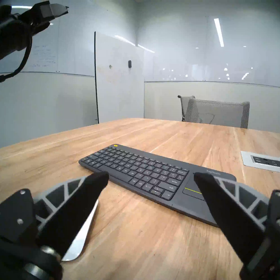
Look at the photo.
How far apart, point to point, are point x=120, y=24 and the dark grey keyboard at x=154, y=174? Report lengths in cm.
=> 307.2 cm
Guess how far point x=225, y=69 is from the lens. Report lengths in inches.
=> 80.7 in
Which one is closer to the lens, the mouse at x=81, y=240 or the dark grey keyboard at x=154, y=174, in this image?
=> The mouse
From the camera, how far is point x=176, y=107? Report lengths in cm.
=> 271.6 cm
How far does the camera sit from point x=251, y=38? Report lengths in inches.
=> 65.1 in
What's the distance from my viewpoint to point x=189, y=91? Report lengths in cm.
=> 249.1 cm
